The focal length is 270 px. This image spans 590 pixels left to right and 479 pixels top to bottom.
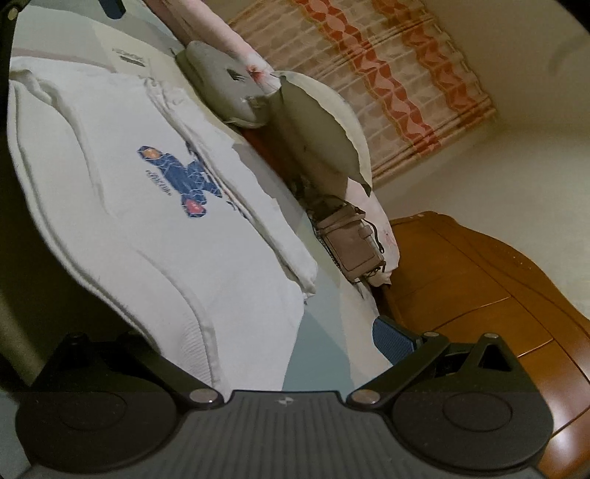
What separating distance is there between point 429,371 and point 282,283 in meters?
0.28

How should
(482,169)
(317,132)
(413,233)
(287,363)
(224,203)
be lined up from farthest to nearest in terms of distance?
(482,169), (413,233), (317,132), (224,203), (287,363)

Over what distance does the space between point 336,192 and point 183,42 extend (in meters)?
0.84

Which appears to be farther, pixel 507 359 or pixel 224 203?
pixel 224 203

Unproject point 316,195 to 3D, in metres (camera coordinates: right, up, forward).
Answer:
(0.103, 0.191, 0.884)

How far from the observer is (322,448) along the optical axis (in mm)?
40

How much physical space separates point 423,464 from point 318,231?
0.73 meters

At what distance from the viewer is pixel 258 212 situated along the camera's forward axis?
0.40 meters

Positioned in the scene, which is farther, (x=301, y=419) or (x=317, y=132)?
(x=317, y=132)

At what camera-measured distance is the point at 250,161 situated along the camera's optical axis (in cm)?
59.9

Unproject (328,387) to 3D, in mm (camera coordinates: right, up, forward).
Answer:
(51, -160, 299)

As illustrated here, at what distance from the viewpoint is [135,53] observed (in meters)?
0.36

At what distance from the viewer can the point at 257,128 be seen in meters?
0.79

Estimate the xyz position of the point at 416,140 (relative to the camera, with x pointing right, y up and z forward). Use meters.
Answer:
(1.240, 1.074, 2.238)

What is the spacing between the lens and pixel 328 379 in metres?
0.31

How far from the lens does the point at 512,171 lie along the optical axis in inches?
54.90

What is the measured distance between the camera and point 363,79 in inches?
82.45

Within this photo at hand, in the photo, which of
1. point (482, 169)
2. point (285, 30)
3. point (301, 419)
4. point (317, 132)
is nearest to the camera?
point (301, 419)

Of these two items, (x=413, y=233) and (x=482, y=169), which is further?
(x=482, y=169)

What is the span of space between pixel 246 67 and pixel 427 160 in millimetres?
2213

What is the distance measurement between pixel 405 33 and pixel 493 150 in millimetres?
1411

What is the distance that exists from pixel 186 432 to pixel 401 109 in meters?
2.77

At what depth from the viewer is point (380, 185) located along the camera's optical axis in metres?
2.49
